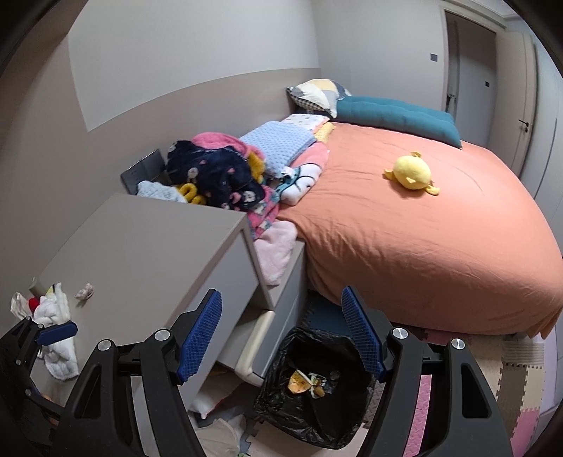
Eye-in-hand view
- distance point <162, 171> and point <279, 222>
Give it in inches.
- 18.2 inches
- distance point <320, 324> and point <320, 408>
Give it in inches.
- 15.8 inches
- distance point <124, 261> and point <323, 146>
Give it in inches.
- 39.6 inches
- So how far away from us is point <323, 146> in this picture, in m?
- 1.025 metres
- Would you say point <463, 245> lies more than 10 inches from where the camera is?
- yes
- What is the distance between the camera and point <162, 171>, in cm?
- 66.9 centimetres
